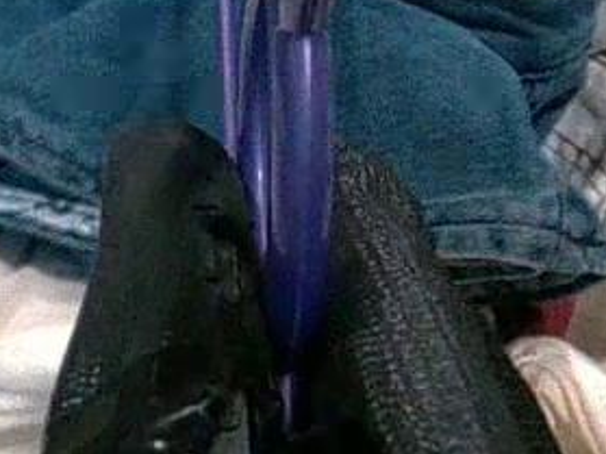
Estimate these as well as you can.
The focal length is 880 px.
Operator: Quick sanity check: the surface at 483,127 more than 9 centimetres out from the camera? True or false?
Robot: True
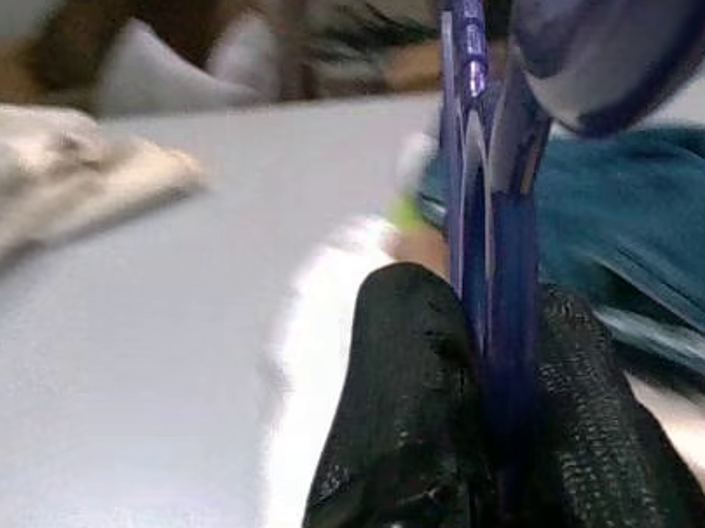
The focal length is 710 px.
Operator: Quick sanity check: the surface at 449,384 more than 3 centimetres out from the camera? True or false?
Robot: True
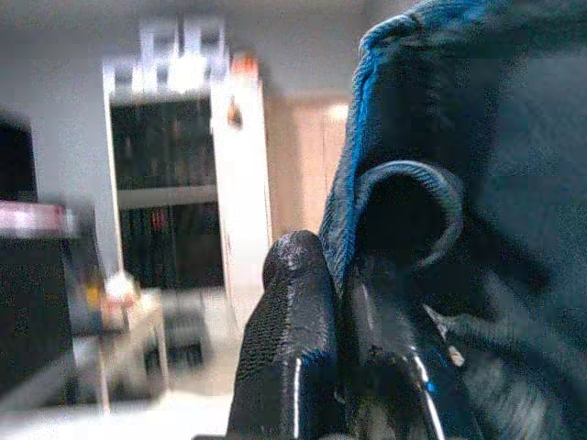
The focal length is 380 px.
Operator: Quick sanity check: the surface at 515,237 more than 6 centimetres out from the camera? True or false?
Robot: True
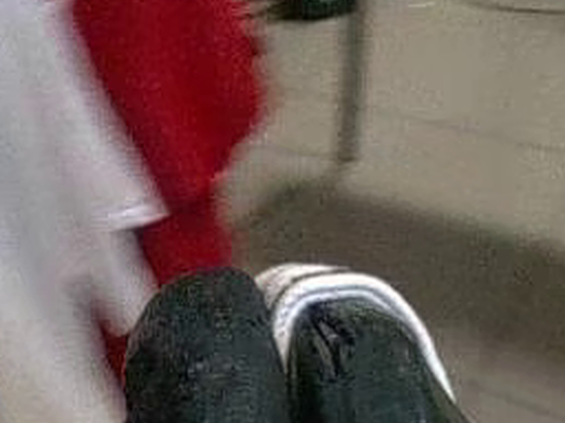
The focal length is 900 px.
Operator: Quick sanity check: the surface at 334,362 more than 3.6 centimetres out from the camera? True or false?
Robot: True
